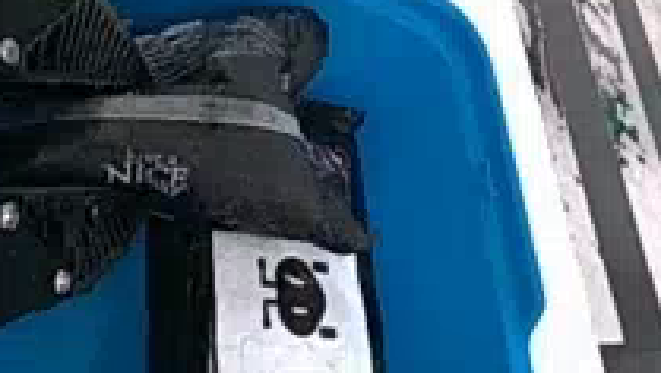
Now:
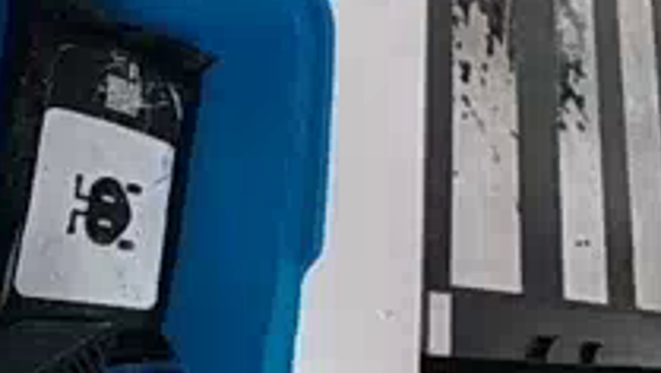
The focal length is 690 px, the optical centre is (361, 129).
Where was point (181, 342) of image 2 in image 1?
out of view
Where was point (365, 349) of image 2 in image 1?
out of view
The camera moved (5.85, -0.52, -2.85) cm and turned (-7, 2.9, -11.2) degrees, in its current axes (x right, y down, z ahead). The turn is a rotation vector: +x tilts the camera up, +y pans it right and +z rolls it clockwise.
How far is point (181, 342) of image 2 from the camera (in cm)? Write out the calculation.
Same point in image 1: out of view, so can't triangulate
Estimated depth: about 27.2 cm
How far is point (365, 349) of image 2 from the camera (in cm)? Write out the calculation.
Same point in image 1: out of view, so can't triangulate
Estimated depth: about 40.2 cm
